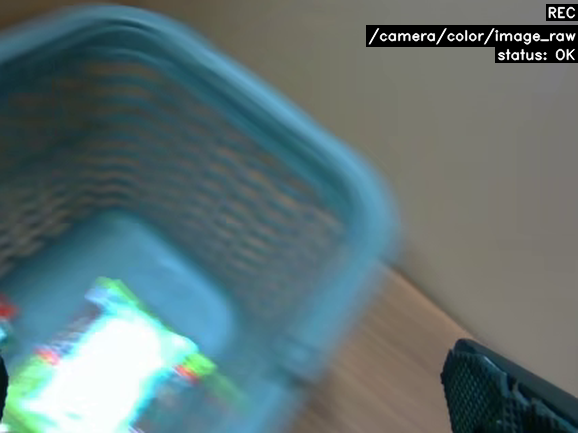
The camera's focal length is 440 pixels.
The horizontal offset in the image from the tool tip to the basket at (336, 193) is 83 millimetres to the right.
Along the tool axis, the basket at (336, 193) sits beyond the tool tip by 238 millimetres.
